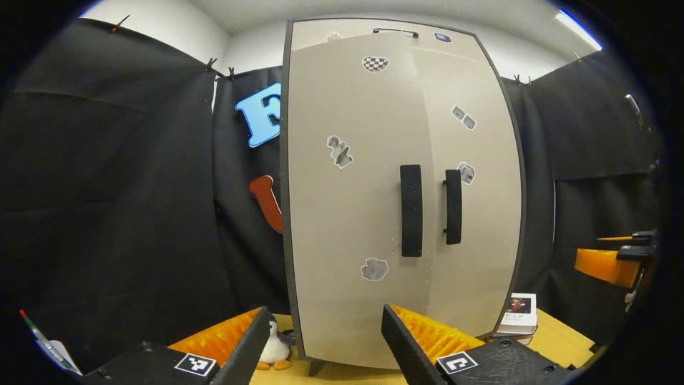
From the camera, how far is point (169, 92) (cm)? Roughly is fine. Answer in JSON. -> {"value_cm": 67}
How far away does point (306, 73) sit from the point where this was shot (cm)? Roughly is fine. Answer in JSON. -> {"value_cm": 32}
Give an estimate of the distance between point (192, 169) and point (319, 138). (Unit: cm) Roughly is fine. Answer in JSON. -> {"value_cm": 80}
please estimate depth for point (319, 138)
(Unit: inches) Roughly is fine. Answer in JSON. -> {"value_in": 12}
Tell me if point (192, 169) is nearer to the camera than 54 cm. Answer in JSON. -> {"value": false}
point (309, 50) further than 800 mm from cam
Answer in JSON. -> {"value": false}
